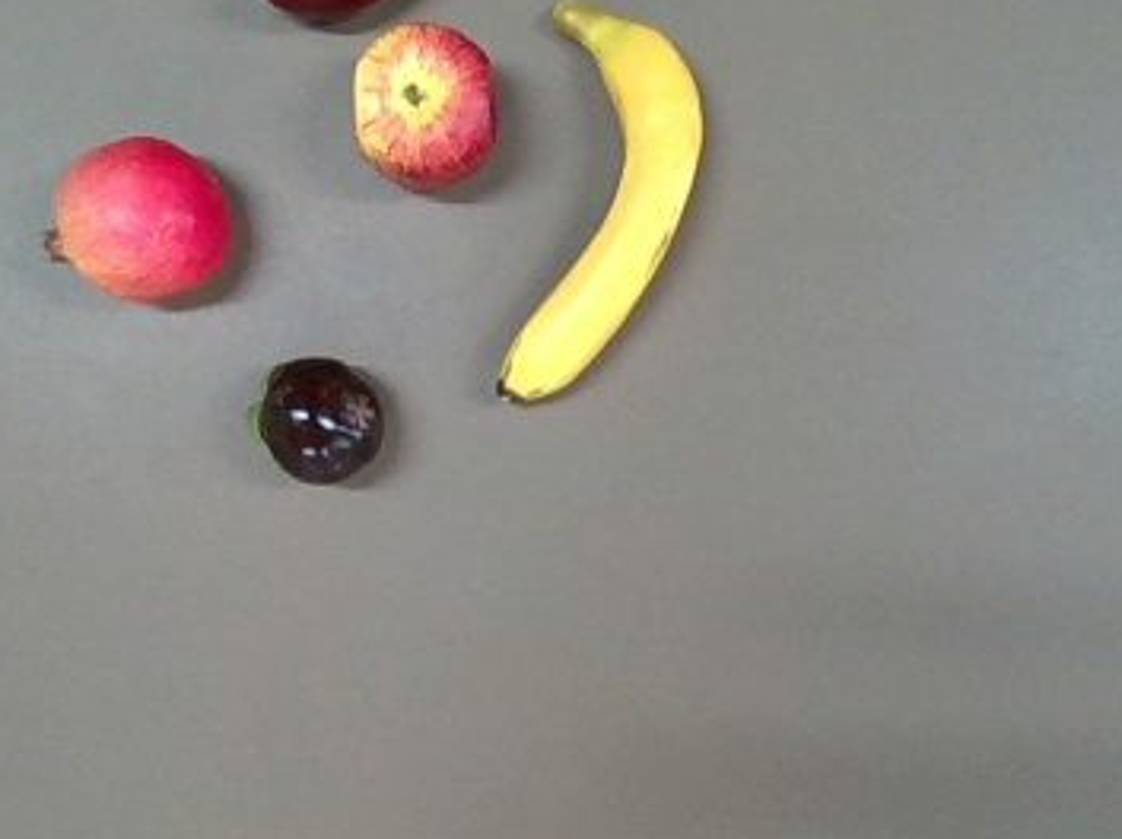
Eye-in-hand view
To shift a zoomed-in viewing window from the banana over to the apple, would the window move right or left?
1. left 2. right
1
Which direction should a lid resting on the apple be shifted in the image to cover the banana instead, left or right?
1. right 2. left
1
